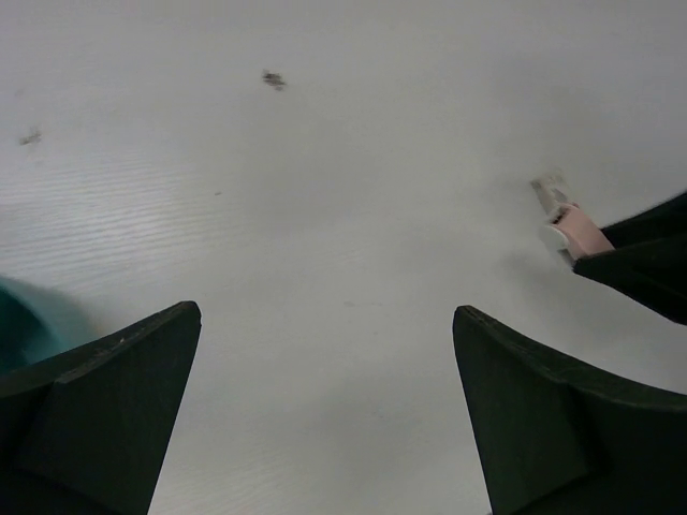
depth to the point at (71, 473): 8 centimetres.
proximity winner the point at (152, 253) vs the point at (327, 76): The point at (152, 253).
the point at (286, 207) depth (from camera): 37 centimetres.
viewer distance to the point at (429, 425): 38 centimetres.
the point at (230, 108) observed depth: 36 centimetres.
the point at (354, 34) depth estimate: 40 centimetres.
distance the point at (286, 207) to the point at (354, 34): 19 centimetres.
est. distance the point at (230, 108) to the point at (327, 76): 10 centimetres.
